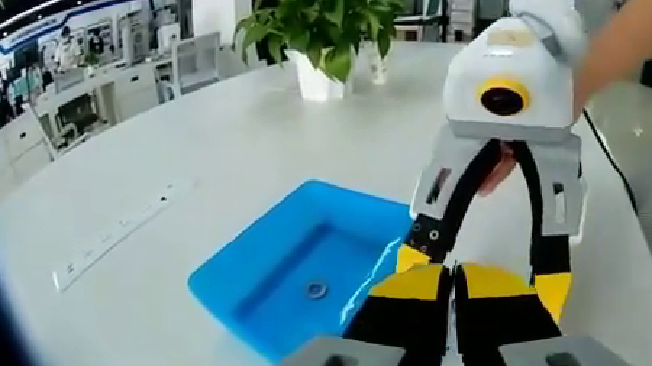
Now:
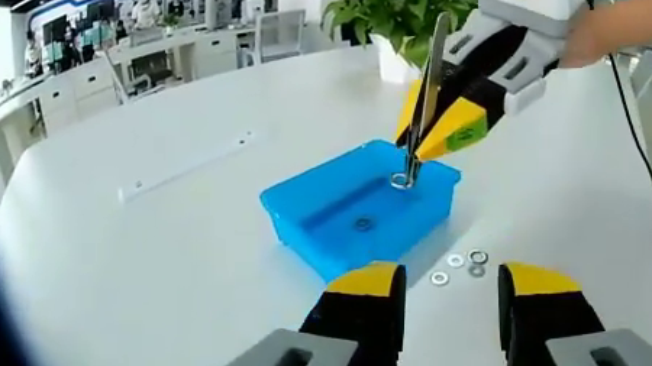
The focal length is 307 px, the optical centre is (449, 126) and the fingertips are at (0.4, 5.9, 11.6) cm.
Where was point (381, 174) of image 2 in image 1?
[322, 220]
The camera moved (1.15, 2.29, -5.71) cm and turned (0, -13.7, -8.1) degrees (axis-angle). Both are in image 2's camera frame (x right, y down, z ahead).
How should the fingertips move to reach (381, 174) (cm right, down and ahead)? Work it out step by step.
In image 1: (322, 220)
Lens distortion: too large to triangulate
Estimated depth ≈ 36.7 cm
Right of the camera ≈ -8.3 cm
Down from the camera ≈ 5.8 cm
Offset = (right, down, depth) − fingertips = (-8.3, 5.8, 36.7) − (0.4, 5.9, 11.6) = (-8.7, -0.1, 25.1) cm
Between the fingers? no
